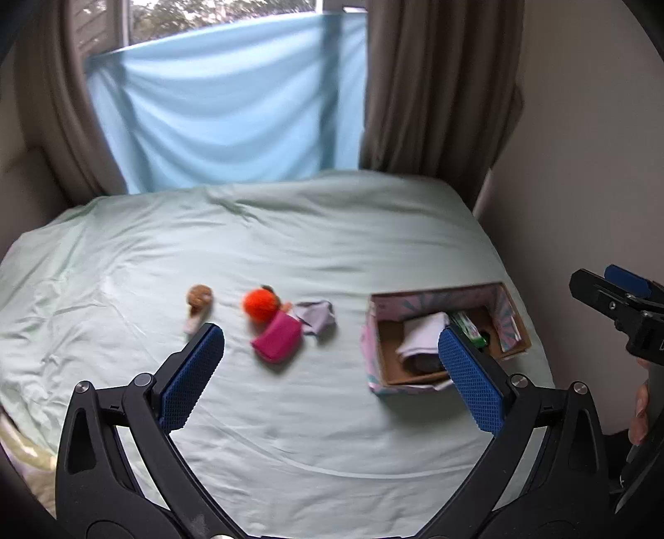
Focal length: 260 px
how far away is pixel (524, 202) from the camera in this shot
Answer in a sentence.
Its depth is about 0.696 metres.

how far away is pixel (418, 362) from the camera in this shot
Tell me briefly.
About 0.432 metres from the camera.

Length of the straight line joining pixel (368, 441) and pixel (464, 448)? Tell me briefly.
roughly 0.193 metres

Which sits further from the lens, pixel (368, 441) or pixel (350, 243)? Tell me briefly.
Pixel (350, 243), I'd say.

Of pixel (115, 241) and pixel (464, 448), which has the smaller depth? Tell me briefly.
Pixel (464, 448), by the look of it.

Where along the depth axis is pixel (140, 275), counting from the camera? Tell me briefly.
Roughly 0.582 metres from the viewpoint.

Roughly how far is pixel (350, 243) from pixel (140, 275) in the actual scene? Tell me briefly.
approx 0.615 metres

